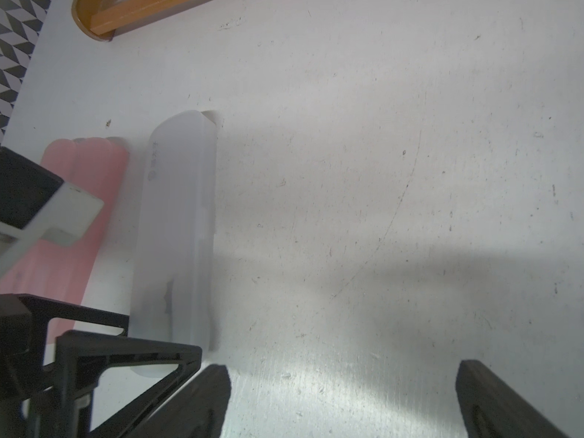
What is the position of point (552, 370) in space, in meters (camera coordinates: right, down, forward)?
(0.124, 0.068, 0.104)

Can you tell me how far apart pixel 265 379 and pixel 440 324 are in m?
0.117

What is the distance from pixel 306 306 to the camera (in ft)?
0.545

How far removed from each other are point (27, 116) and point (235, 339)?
1.627 ft

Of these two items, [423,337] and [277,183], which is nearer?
[423,337]

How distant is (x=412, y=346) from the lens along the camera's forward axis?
0.434 feet

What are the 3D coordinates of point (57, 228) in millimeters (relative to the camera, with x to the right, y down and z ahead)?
(-139, 6, 164)

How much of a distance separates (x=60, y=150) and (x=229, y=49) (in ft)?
0.824

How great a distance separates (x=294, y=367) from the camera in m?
0.160

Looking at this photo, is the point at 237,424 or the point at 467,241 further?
the point at 237,424

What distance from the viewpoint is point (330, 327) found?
0.156 meters

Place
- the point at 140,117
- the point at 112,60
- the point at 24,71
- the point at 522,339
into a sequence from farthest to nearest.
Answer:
the point at 24,71 > the point at 112,60 > the point at 140,117 > the point at 522,339

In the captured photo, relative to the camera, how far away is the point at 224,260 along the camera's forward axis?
0.205m

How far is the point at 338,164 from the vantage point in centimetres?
17.8

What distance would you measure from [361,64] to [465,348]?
7.49 inches

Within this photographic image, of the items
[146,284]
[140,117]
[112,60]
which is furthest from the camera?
[112,60]

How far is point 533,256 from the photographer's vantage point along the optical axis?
0.382 feet

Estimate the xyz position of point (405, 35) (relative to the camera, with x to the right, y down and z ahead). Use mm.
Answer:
(84, -125, 176)

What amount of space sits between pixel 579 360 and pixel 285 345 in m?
0.154

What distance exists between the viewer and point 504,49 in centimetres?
14.4

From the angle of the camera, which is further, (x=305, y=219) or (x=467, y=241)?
(x=305, y=219)

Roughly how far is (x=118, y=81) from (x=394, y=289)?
388mm

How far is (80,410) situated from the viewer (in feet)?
0.444
